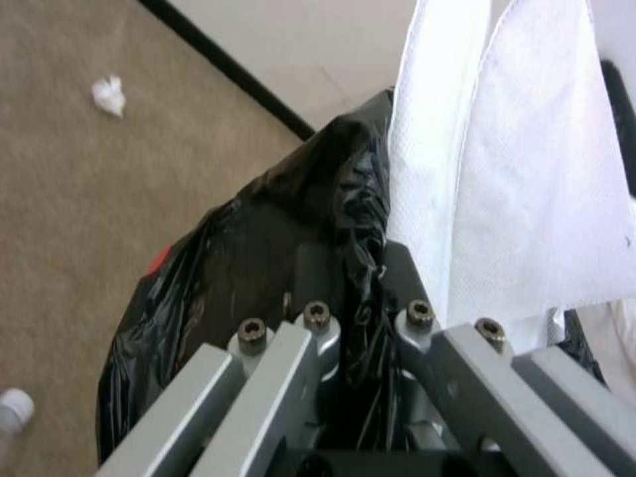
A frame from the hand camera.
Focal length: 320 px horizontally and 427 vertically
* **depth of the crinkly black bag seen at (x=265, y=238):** 124 mm.
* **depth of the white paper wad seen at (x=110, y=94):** 616 mm.
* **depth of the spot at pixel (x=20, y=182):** 484 mm.
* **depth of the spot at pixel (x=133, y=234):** 560 mm.
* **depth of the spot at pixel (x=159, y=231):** 595 mm.
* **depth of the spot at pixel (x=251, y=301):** 119 mm.
